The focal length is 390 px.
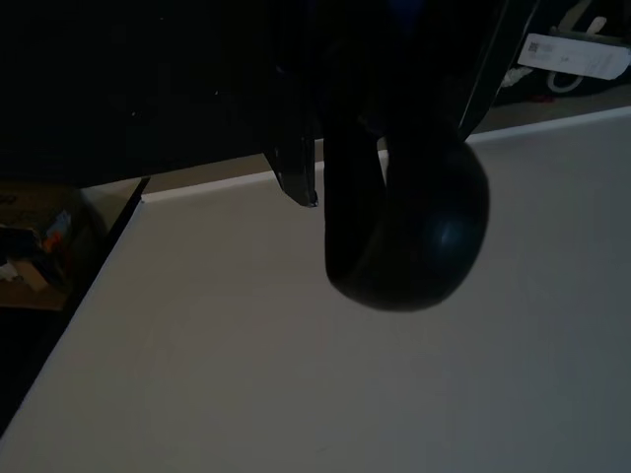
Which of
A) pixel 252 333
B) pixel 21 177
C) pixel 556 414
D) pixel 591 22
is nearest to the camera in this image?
pixel 556 414

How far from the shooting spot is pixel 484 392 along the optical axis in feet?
1.269

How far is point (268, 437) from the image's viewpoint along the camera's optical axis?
398 millimetres

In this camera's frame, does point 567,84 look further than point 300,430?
Yes

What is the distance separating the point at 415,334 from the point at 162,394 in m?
0.304

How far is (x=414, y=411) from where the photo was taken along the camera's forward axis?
1.269 ft

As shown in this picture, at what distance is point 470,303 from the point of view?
1.507 feet

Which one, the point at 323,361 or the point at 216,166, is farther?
the point at 216,166

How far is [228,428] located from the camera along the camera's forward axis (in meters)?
0.412

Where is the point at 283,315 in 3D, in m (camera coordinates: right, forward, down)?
(-0.043, 0.501, 0.093)

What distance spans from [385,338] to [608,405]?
0.214 metres

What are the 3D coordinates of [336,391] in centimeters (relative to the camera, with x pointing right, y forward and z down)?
(2.0, 41.7, 15.9)

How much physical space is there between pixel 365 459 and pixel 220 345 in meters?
0.221

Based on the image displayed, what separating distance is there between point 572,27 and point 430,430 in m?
0.669

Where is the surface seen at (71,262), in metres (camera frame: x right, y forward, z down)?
(-0.542, 0.855, 0.043)

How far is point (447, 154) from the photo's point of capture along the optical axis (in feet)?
0.166

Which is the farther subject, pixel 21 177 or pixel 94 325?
pixel 21 177

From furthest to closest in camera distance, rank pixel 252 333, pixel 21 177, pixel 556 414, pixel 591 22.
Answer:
pixel 21 177, pixel 591 22, pixel 252 333, pixel 556 414

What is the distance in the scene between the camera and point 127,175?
83.6 centimetres

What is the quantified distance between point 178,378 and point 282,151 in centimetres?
45.9

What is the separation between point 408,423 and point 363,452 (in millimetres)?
52

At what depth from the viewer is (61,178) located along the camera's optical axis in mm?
842

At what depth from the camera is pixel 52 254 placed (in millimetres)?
802
